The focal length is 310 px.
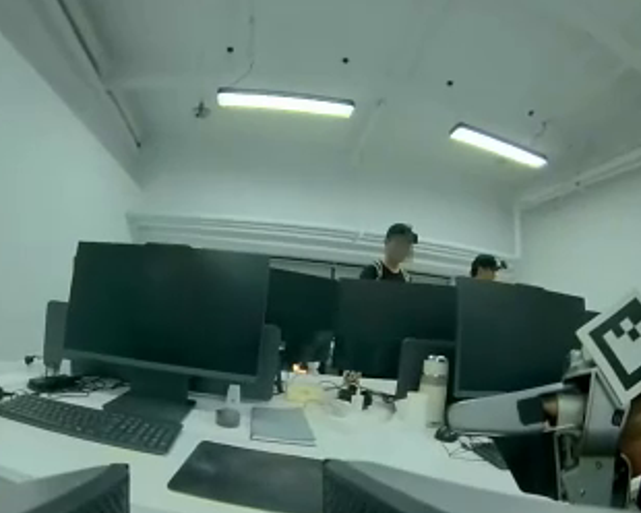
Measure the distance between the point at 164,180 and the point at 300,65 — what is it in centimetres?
212.7

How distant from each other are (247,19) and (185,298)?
2844 millimetres

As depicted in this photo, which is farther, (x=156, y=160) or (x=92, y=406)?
(x=156, y=160)

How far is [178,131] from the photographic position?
3792mm

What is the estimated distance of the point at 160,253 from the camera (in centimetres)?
72.1

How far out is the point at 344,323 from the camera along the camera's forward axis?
1210 mm

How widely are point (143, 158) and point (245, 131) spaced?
1394 millimetres

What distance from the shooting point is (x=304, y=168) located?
400.9 cm

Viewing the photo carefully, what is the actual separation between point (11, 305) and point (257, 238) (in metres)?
2.642

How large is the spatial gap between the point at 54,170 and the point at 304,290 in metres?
2.163

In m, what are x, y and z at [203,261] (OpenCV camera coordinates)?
(-0.286, 0.008, 0.736)

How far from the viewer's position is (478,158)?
4.233m

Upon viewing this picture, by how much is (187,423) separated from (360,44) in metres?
3.290

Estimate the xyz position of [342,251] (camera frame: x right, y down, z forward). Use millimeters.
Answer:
(261, -64, 3825)

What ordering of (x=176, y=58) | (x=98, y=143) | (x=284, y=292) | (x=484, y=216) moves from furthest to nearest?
1. (x=484, y=216)
2. (x=176, y=58)
3. (x=98, y=143)
4. (x=284, y=292)

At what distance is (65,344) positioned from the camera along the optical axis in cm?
60.9

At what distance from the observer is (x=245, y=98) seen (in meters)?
2.624

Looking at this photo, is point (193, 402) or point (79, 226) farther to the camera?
point (79, 226)

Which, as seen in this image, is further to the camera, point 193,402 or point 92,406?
point 193,402

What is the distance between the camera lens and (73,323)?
2.063ft

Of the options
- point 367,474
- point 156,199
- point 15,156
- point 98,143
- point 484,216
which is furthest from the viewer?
point 484,216

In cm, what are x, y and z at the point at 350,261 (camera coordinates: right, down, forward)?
(36.2, 5.9, 384.8)

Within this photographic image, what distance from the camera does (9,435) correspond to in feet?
1.011
